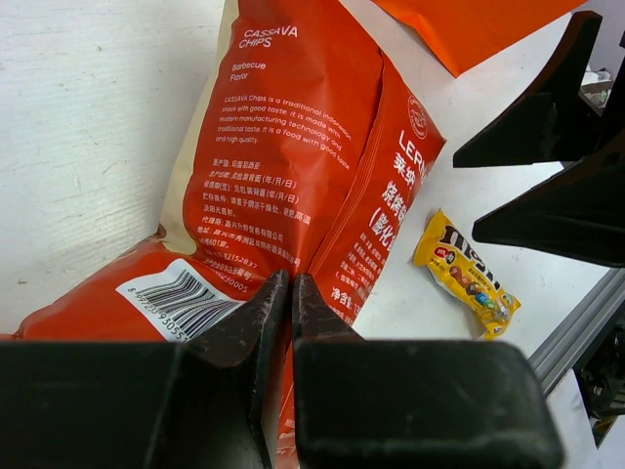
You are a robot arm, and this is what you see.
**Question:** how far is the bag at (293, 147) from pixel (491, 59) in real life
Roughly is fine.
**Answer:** approx. 41 cm

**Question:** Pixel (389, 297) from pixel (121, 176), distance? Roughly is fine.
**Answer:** approx. 22 cm

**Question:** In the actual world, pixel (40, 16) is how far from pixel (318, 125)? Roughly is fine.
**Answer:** approx. 19 cm

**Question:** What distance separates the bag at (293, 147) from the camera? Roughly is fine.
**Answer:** approx. 16 cm

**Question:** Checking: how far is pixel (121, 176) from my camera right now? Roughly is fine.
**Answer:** approx. 23 cm

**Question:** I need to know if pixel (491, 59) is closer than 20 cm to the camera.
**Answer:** nope

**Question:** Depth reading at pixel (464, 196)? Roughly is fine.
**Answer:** approx. 39 cm

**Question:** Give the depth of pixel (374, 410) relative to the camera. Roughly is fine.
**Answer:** approx. 3 cm

